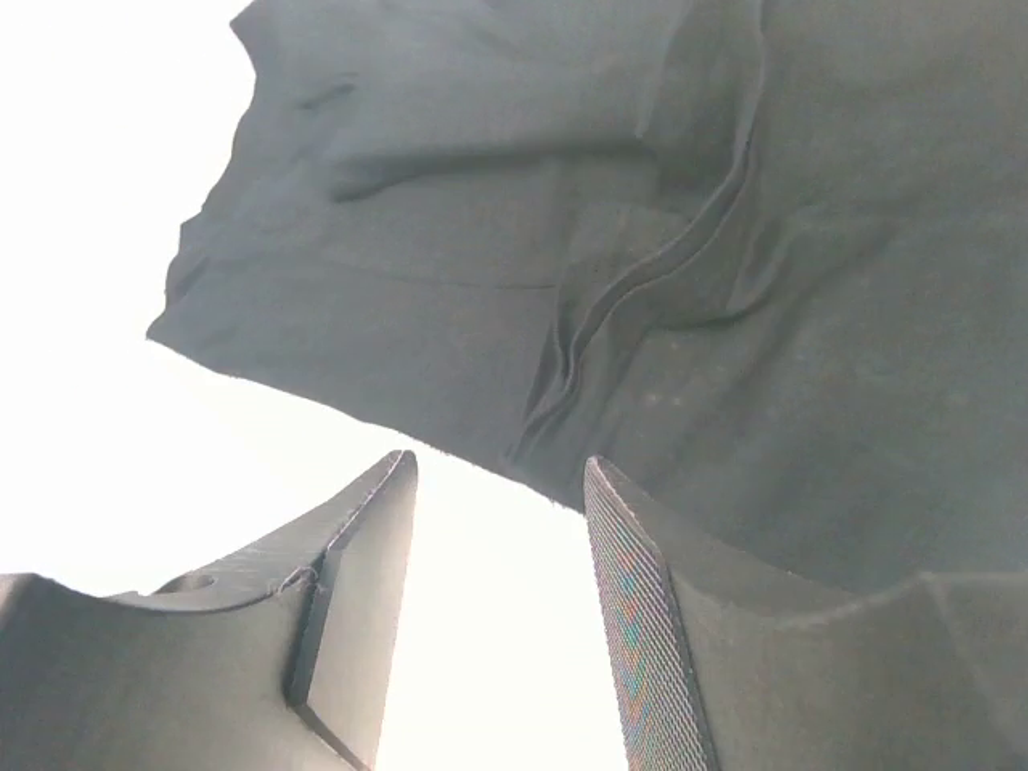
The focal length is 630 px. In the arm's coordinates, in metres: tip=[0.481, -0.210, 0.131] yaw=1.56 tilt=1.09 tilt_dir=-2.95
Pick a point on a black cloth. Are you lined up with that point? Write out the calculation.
Black cloth: at (697, 241)
Where the gripper would land if it went straight down: (604, 482)
Gap right in the picture ≈ 0.041 m
Gap up in the picture ≈ 0.092 m
Picture right, in the arm's axes = (cos(yaw), sin(yaw)) = (cos(1.56), sin(1.56)) = (0.011, 1.000)
Picture up, in the arm's axes = (-sin(yaw), cos(yaw)) = (-1.000, 0.011)
Move = gap right × picture right + gap up × picture up = 0.041 × (0.011, 1.000) + 0.092 × (-1.000, 0.011) = (-0.092, 0.042) m
New position = tip + move = (0.481, -0.210) + (-0.092, 0.042) = (0.389, -0.168) m
Distance to move = √((-0.092)² + 0.042²) = 0.101 m
Lined up (within 0.02 m)? 0.101 ≥ 0.02, so no
